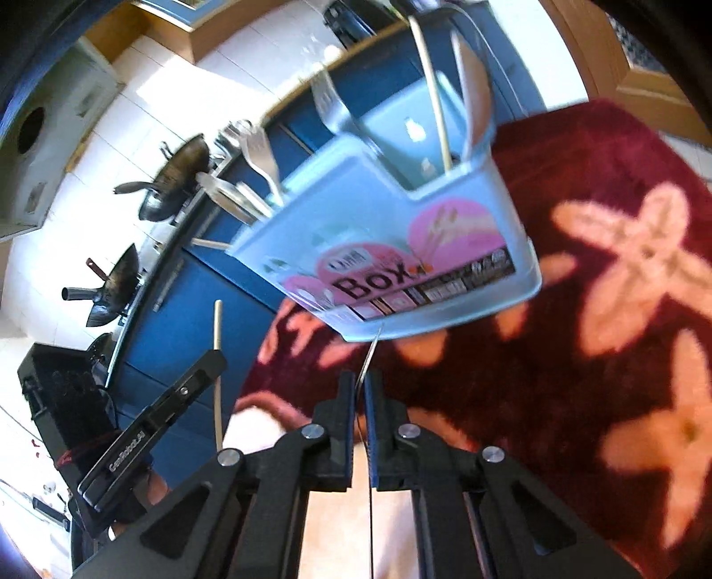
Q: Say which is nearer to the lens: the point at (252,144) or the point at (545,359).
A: the point at (545,359)
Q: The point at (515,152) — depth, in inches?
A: 9.4 inches
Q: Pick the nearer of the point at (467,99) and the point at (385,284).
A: the point at (467,99)
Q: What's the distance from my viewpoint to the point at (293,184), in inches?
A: 7.7 inches
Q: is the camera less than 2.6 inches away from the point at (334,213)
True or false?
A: false
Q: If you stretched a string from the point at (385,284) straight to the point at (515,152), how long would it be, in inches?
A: 9.5 inches
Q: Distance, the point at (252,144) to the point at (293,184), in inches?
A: 2.3 inches
